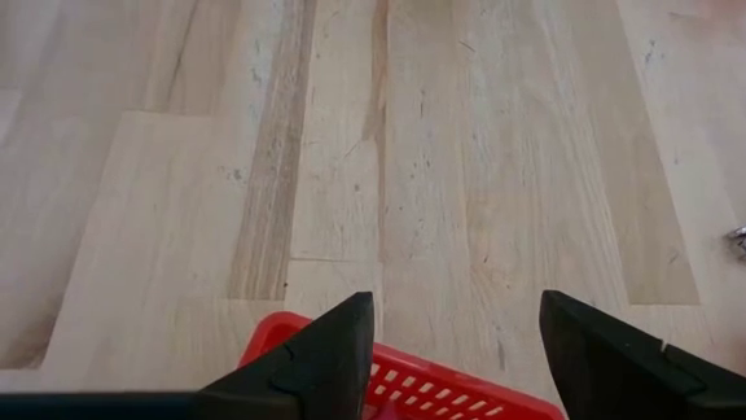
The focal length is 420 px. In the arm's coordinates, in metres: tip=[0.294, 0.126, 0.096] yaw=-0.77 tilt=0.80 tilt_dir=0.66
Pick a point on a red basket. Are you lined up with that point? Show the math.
Red basket: pixel (428, 397)
Going straight down, the gripper lands at: (407, 361)
Gap right in the image ~ 0.004 m
Gap up in the image ~ -0.018 m
Image right, in the arm's axes = (cos(yaw), sin(yaw)) = (cos(-0.77), sin(-0.77)) = (0.718, -0.696)
Image up, in the arm's axes = (-sin(yaw), cos(yaw)) = (0.696, 0.718)
Move = gap right * image right + gap up * image up = 0.004 * (0.718, -0.696) + (-0.018) * (0.696, 0.718) = (-0.010, -0.016) m
Goal = tip + move = (0.294, 0.126) + (-0.010, -0.016) = (0.284, 0.110) m
Length of the move = sqrt((-0.010)**2 + (-0.016)**2) = 0.019 m
Lined up (within 0.02 m)? 0.019 < 0.02, so yes
